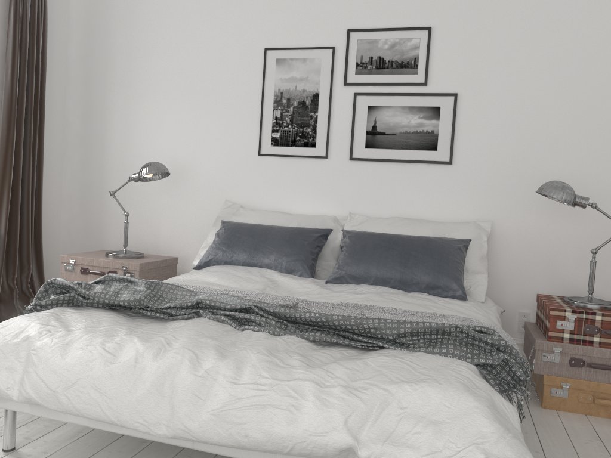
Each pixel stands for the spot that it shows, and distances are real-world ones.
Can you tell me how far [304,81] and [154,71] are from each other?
1274 millimetres

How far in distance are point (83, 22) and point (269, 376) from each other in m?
3.98

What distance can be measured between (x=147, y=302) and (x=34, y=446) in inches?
27.6

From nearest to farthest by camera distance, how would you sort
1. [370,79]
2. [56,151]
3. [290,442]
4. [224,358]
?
1. [290,442]
2. [224,358]
3. [370,79]
4. [56,151]

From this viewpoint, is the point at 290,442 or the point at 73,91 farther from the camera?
the point at 73,91

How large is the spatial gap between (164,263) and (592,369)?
2796 millimetres

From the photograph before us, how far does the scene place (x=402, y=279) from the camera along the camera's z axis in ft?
10.1

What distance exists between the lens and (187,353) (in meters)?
1.76

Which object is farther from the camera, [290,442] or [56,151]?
[56,151]

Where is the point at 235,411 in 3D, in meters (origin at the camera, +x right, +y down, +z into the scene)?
(-0.21, 0.54, 1.58)

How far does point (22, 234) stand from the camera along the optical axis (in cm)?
407

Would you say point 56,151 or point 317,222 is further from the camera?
point 56,151

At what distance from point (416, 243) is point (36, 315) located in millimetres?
2098

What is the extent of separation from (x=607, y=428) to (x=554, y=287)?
1.05m

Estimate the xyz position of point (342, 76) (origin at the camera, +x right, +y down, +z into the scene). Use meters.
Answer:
(0.27, -1.11, 3.85)

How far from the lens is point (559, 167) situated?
11.4ft

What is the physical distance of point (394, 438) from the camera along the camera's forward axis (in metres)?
1.47

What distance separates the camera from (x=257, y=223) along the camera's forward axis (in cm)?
372

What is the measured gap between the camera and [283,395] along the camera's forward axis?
1.58 m

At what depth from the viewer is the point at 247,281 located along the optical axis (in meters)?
3.08

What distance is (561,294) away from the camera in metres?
3.48

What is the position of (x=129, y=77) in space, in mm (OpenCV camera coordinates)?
(-1445, -1244, 4351)

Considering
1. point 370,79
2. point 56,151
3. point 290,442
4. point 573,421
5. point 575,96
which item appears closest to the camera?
point 290,442
